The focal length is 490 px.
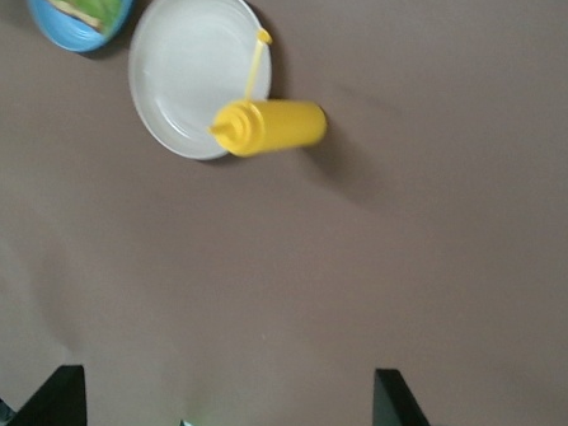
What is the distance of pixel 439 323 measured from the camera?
1.673 feet

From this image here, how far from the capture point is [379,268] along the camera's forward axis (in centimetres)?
52.8

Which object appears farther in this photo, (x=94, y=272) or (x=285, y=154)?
(x=94, y=272)

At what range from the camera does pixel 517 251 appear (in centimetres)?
46.3

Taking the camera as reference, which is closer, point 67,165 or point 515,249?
point 515,249

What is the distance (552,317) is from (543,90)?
0.205 metres

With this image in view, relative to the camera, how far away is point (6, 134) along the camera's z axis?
0.771 metres

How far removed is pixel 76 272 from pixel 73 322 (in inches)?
3.50

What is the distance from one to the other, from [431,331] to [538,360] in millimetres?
99

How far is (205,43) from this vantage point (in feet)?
1.869

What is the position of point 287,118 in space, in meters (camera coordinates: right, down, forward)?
(0.003, -0.086, 0.449)

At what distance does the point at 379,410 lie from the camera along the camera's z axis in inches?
5.62

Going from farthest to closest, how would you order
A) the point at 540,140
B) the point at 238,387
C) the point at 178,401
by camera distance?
the point at 178,401 > the point at 238,387 > the point at 540,140

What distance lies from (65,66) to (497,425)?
69.9 cm

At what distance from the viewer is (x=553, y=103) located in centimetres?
42.8

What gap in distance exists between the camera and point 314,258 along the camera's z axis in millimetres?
561

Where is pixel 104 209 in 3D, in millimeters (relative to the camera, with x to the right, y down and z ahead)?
(-259, -6, 701)

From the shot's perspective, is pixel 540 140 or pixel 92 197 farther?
pixel 92 197

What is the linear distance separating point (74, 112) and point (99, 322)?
319 mm

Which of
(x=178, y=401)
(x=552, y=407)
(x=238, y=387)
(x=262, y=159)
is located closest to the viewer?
(x=552, y=407)

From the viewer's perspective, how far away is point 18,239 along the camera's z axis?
0.806 meters

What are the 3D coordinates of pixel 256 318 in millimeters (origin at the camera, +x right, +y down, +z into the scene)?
(-35, 131, 614)

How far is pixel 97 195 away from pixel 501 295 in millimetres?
539
